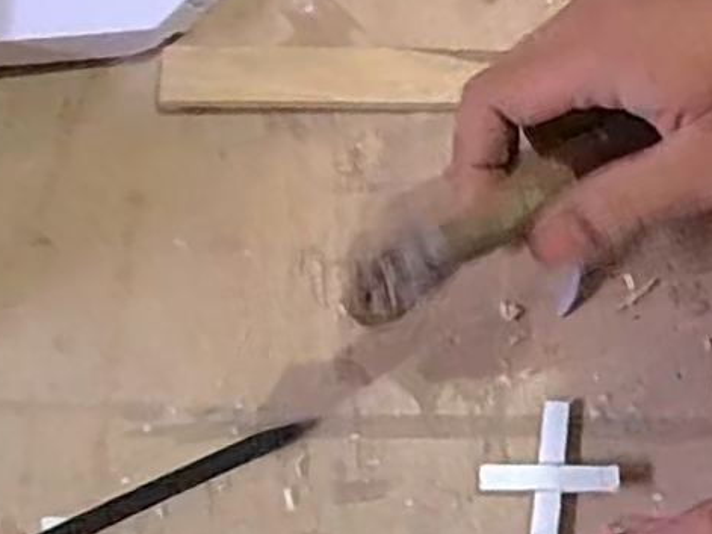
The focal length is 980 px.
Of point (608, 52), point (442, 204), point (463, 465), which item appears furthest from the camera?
point (442, 204)

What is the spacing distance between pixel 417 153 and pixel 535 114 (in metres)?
0.102

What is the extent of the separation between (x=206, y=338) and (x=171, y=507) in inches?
2.44

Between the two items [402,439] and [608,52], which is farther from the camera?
[402,439]

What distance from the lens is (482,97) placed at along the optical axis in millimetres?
294

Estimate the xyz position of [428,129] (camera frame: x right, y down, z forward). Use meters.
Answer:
(0.029, -0.055, 0.391)

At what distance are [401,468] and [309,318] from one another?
0.215ft

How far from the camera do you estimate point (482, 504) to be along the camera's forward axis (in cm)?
34.0

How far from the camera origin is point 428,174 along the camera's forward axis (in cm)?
38.4

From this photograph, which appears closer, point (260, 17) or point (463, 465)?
point (463, 465)

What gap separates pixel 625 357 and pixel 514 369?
0.134 feet

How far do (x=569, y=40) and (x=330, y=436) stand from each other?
0.162 m

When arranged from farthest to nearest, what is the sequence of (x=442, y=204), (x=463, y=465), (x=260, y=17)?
(x=260, y=17), (x=442, y=204), (x=463, y=465)

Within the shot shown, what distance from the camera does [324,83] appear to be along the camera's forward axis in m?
0.395

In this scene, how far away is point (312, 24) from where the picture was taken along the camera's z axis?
1.355ft

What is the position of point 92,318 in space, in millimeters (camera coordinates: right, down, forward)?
(-98, 19, 378)

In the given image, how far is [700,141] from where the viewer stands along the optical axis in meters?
0.267

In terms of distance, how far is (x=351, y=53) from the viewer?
0.397 meters

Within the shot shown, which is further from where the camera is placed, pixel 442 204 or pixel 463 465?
pixel 442 204

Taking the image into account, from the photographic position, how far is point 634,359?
0.352m

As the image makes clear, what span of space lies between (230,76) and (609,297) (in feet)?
0.570

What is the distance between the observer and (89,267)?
38.6cm

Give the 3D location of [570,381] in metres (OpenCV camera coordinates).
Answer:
(0.078, 0.042, 0.351)
